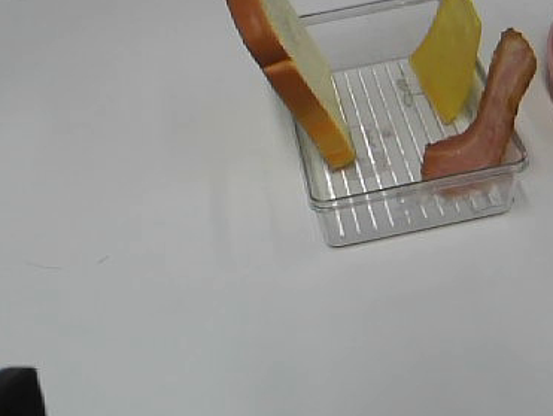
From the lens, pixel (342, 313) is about 0.428 m away.
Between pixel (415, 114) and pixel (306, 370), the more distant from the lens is pixel (415, 114).
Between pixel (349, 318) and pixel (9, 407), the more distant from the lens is pixel (349, 318).
